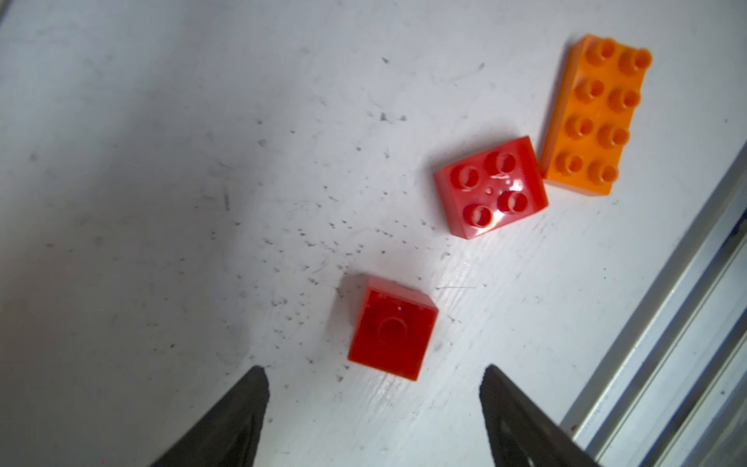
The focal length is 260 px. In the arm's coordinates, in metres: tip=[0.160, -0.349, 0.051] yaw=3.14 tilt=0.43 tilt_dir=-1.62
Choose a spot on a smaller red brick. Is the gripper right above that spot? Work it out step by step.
Smaller red brick: pixel (392, 327)
Going straight down, the gripper lands at: (371, 353)
Gap right in the picture: about 0.009 m
Gap up in the picture: about 0.010 m
Picture right, in the arm's axes = (cos(yaw), sin(yaw)) = (cos(3.14), sin(3.14)) = (-1.000, 0.002)
Picture up, in the arm's axes = (-sin(yaw), cos(yaw)) = (-0.002, -1.000)
Move = gap right * picture right + gap up * picture up = 0.009 * (-1.000, 0.002) + 0.010 * (-0.002, -1.000) = (-0.009, -0.010) m
New position = tip + move = (0.160, -0.349) + (-0.009, -0.010) = (0.151, -0.359) m
Length of the move = sqrt((-0.009)^2 + (-0.010)^2) = 0.013 m
Lined up (within 0.02 m)? 0.013 < 0.02, so yes
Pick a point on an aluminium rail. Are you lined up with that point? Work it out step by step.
Aluminium rail: pixel (666, 323)
Going straight down, the gripper lands at: (371, 353)
Gap right in the picture: about 0.154 m
Gap up in the picture: about 0.001 m
Picture right, in the arm's axes = (cos(yaw), sin(yaw)) = (cos(3.14), sin(3.14)) = (-1.000, 0.002)
Picture up, in the arm's axes = (-sin(yaw), cos(yaw)) = (-0.002, -1.000)
Move = gap right * picture right + gap up * picture up = 0.154 * (-1.000, 0.002) + 0.001 * (-0.002, -1.000) = (-0.154, -0.001) m
New position = tip + move = (0.160, -0.349) + (-0.154, -0.001) = (0.006, -0.350) m
Length of the move = sqrt((-0.154)^2 + (-0.001)^2) = 0.154 m
Lined up (within 0.02 m)? 0.154 >= 0.02, so no
